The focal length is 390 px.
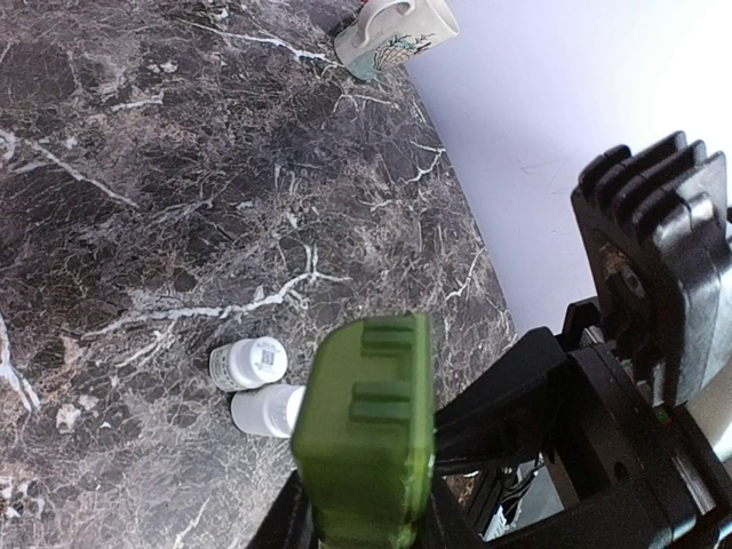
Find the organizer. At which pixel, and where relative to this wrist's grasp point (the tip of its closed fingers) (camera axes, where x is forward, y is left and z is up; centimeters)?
(366, 435), offset (-3.2, 0.1, 2.8)

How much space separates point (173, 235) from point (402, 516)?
224 mm

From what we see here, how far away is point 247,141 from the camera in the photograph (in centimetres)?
30.2

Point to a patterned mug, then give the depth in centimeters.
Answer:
(395, 28), 38.4 centimeters

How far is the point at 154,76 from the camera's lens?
243 millimetres

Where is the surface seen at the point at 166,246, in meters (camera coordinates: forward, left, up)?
(0.229, 0.120, 0.019)

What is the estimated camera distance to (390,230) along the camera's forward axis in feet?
1.397

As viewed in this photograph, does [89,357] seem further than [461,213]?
No

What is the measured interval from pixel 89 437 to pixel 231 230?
0.168 m

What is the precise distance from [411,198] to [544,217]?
303 mm

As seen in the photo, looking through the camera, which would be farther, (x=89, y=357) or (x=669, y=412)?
(x=89, y=357)

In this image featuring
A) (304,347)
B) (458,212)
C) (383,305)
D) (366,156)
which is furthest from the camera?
(458,212)

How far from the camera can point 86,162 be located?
0.195m

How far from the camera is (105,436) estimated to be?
171mm

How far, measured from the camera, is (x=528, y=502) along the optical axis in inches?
21.73

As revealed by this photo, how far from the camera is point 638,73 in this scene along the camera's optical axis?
45.5cm

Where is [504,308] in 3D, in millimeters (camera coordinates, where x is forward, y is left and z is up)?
(638, -254, -55)

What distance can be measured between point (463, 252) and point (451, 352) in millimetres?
166

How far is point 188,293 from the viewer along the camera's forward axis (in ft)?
0.766
